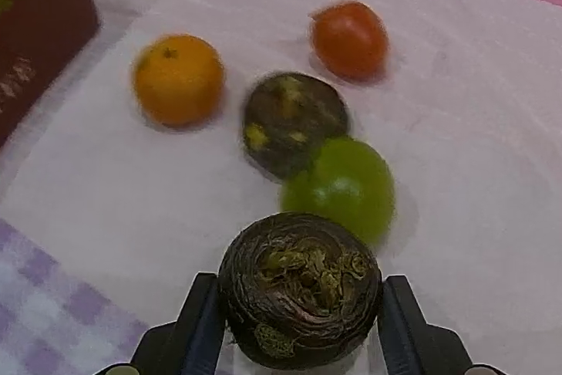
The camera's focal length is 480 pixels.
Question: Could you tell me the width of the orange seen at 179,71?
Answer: around 1.4 inches

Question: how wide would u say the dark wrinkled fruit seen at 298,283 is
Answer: around 1.5 inches

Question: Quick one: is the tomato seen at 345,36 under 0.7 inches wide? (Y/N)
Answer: N

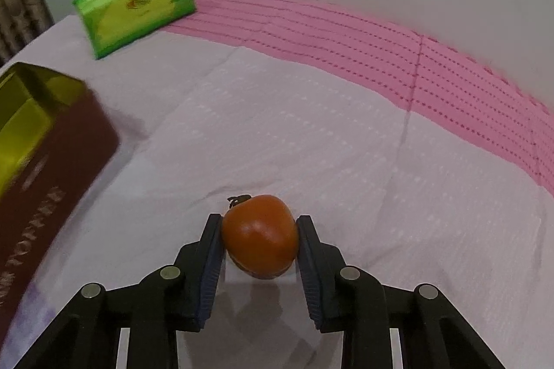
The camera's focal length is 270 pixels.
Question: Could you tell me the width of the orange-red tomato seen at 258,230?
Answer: around 1.2 inches

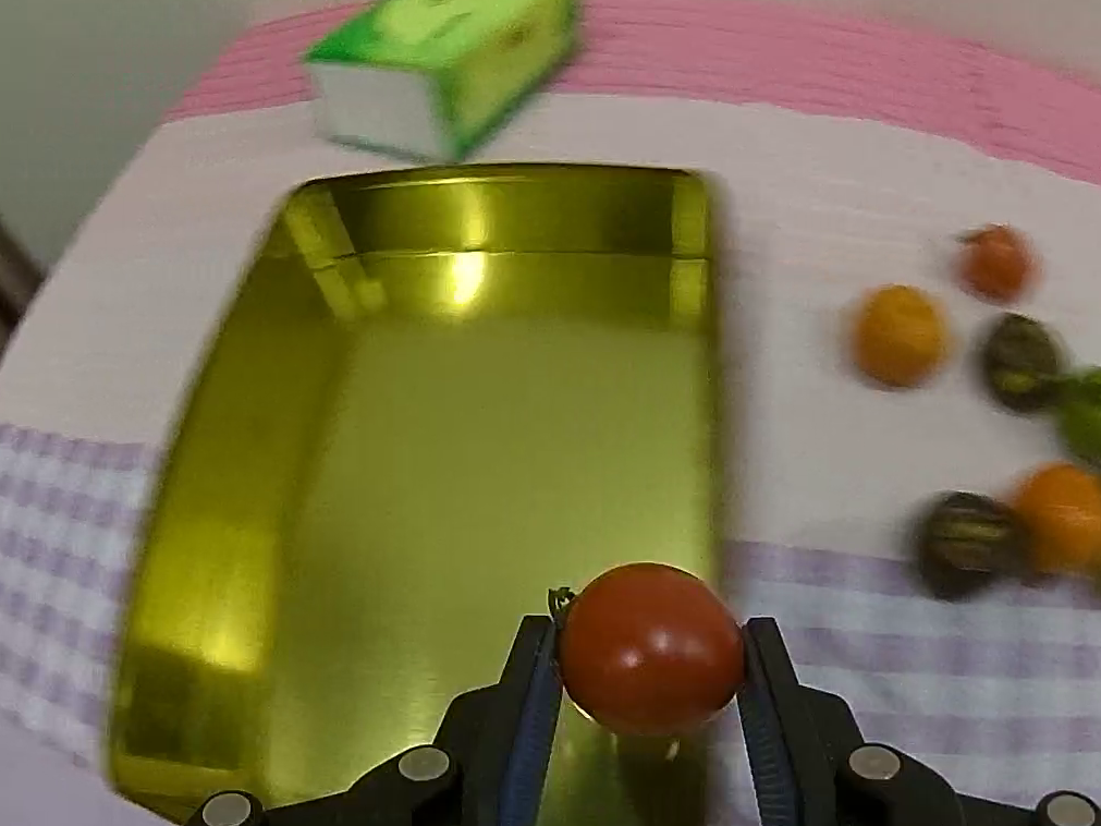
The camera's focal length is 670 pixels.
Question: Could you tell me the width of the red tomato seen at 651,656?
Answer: around 1.2 inches

